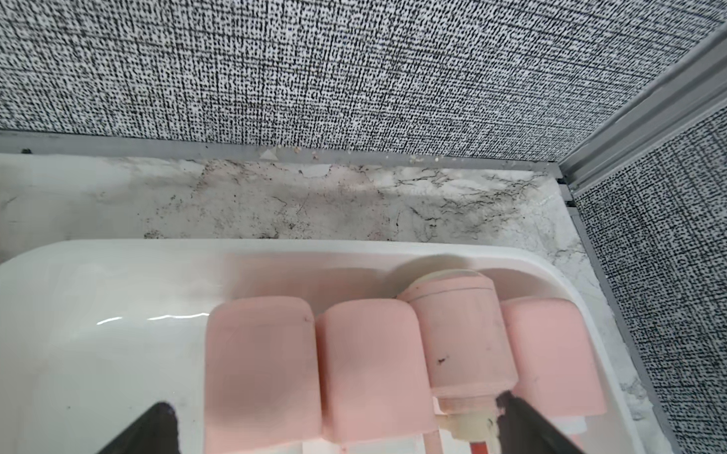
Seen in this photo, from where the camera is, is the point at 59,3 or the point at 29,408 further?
the point at 59,3

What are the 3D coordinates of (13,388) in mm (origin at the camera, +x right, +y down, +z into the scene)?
(-173, 75, 149)

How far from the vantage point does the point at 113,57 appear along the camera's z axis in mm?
228

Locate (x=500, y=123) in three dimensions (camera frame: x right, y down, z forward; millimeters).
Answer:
(144, -102, 369)

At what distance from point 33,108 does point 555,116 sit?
48.4 centimetres

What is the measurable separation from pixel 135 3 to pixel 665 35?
0.428m

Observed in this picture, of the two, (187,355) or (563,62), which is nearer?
(187,355)

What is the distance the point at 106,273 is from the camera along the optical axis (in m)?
0.165

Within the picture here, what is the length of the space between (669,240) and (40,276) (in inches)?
20.83

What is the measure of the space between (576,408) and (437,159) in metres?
0.250

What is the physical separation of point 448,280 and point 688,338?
1.097 ft

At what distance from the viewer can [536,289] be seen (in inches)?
9.70

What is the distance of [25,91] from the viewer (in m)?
0.232

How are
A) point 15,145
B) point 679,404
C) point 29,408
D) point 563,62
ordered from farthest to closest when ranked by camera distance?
point 679,404 > point 563,62 > point 15,145 > point 29,408

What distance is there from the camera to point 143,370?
19.9 cm

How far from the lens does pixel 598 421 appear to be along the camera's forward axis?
9.01 inches

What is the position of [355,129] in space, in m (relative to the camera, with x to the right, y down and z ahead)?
(-0.009, -0.088, 0.328)

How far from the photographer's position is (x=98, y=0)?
200 millimetres

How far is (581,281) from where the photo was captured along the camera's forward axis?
35.0 centimetres

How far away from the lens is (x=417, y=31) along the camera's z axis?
26.5cm

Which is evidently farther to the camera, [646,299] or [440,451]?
[646,299]

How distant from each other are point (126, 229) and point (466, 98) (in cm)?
31.1

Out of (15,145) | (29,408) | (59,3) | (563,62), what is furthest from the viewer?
(563,62)
